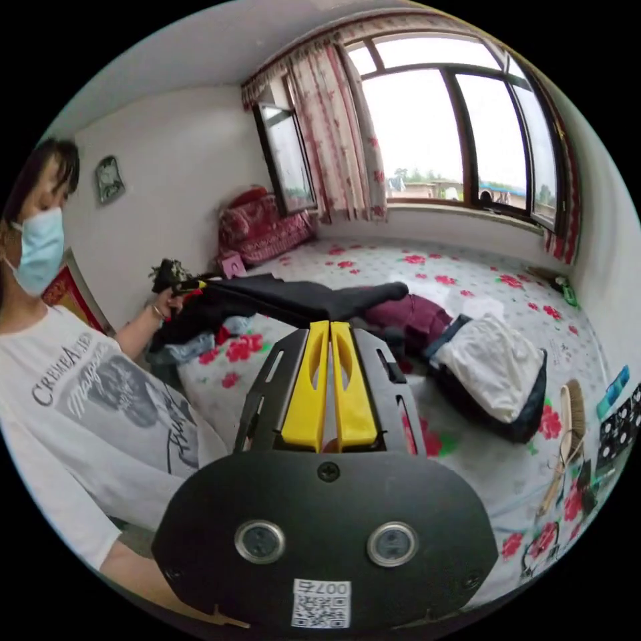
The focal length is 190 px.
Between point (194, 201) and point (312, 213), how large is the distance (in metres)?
1.725

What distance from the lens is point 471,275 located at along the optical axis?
125.1 cm

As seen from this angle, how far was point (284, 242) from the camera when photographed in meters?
2.421

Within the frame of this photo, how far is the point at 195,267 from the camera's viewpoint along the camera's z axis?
87.81 inches

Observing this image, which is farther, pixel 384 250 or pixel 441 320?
pixel 384 250

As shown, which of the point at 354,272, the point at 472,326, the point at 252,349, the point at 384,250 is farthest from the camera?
the point at 384,250

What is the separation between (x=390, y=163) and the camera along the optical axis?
170.8cm

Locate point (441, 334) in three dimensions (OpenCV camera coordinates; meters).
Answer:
(0.527, 0.029, 0.711)

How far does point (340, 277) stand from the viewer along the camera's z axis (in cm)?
156.6

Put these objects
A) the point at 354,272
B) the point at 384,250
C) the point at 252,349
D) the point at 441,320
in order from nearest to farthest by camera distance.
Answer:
the point at 441,320
the point at 252,349
the point at 354,272
the point at 384,250

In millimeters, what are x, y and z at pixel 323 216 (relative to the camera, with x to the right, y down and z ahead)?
(70, -1575, 2398)

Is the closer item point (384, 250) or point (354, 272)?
point (354, 272)

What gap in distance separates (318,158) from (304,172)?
511 mm

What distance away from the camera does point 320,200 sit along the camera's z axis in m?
2.248

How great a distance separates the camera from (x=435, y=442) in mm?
478

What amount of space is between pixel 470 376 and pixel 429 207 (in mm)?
1962

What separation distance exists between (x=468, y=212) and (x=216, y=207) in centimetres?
310.0

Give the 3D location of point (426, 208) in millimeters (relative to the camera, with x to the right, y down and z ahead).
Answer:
(1157, -1272, 1590)

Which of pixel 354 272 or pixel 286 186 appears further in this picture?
pixel 286 186

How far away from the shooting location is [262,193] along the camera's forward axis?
2134 mm

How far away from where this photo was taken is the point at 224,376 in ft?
2.881

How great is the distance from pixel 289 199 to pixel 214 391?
2.604m

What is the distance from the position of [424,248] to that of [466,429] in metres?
1.953
